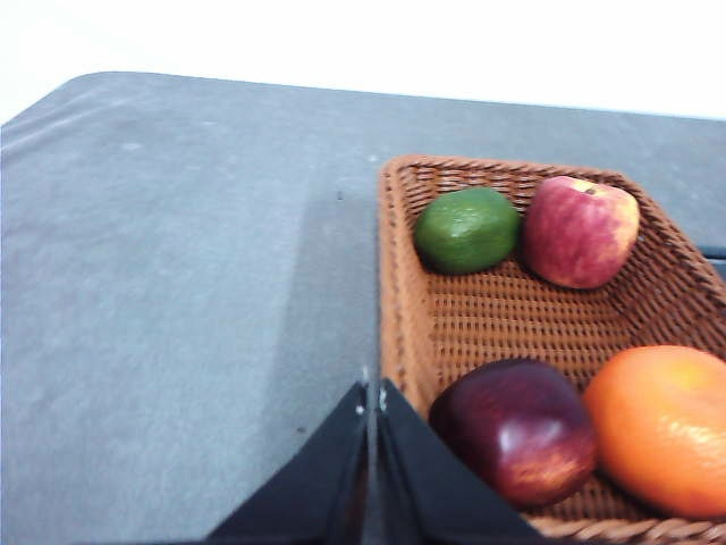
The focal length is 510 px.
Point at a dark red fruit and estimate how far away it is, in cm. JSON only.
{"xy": [516, 429], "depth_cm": 19.8}
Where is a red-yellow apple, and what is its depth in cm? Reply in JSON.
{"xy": [579, 231], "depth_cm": 32.4}
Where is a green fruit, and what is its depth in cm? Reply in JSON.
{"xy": [465, 231], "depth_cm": 33.3}
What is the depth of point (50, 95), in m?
0.603
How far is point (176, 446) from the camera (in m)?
0.256
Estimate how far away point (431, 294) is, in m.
0.346
